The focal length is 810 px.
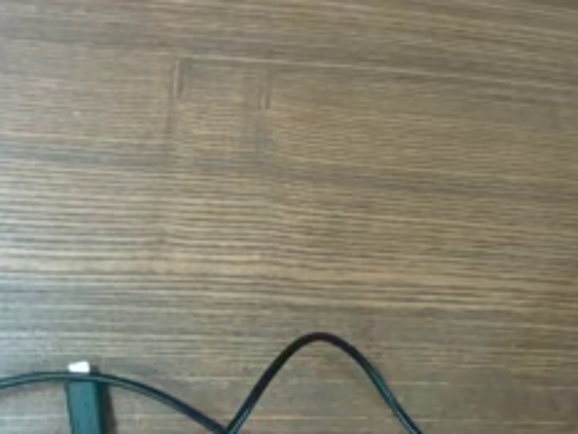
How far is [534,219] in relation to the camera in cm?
35.0

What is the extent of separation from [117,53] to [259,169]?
7.5 centimetres

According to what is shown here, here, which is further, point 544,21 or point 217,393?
point 544,21

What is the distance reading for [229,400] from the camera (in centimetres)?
31.6

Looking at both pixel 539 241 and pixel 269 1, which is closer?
pixel 539 241

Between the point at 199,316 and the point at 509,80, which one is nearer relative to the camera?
the point at 199,316

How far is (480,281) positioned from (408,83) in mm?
96

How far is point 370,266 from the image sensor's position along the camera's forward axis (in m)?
0.337

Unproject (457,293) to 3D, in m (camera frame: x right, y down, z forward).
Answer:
(0.072, 0.033, 0.336)

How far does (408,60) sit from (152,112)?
0.114 metres

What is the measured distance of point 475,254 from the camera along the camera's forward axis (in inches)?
13.49

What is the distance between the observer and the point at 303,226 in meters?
0.340

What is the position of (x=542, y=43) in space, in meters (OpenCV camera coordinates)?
(0.121, -0.083, 0.379)

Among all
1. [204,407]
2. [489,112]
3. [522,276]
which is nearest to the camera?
[204,407]

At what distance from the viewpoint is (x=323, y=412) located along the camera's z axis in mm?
317

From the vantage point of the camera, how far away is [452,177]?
353 millimetres

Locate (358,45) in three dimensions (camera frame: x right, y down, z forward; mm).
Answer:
(33, -76, 369)

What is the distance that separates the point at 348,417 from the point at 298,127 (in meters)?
0.125

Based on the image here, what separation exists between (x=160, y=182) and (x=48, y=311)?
0.217 feet

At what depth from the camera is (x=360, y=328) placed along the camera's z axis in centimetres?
32.8

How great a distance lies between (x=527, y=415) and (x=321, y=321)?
3.75 inches

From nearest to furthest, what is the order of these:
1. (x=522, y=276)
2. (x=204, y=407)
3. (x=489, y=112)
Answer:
(x=204, y=407) → (x=522, y=276) → (x=489, y=112)

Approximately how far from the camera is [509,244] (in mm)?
345
